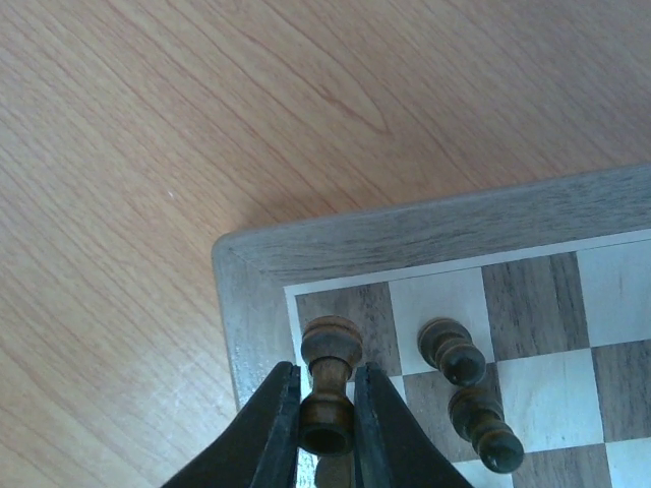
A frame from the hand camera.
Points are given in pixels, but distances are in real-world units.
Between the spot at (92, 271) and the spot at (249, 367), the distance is 0.08 m.
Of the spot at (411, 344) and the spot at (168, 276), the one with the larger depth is the spot at (168, 276).
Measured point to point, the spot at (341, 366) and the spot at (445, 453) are 0.06 m apart.
